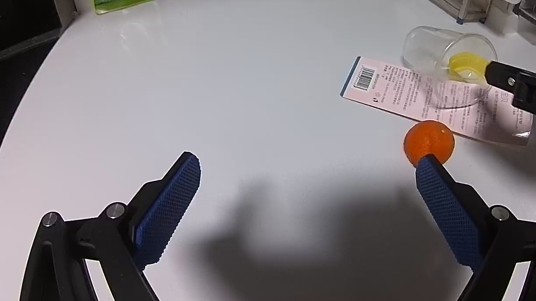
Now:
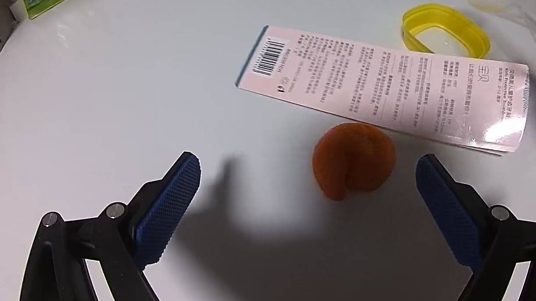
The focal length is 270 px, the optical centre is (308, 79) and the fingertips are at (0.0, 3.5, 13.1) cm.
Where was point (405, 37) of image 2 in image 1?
[450, 73]
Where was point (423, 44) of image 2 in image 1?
[463, 79]
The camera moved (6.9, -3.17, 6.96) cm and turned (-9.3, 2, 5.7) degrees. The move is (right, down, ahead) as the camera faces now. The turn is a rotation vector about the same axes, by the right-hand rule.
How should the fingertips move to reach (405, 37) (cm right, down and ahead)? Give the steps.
Same point in image 1: (450, 73)
Lens distortion: too large to triangulate
Depth by eye ≈ 19.9 cm
Right of the camera ≈ 7.5 cm
Down from the camera ≈ -3.2 cm
From the fingertips = (right, down, depth) − fingertips = (7.5, -3.2, 19.9) − (0.0, 3.5, 13.1) = (7.5, -6.7, 6.8) cm
Would closing now pinch that exact spot? no
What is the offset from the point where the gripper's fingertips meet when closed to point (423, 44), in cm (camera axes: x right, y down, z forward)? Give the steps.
Same point in image 1: (463, 79)
Lens distortion: too large to triangulate
Depth by eye ≈ 19.0 cm
Right of the camera ≈ 8.7 cm
Down from the camera ≈ -2.6 cm
From the fingertips = (right, down, depth) − fingertips = (8.7, -2.6, 19.0) − (0.0, 3.5, 13.1) = (8.7, -6.1, 5.9) cm
Would closing now pinch that exact spot? no
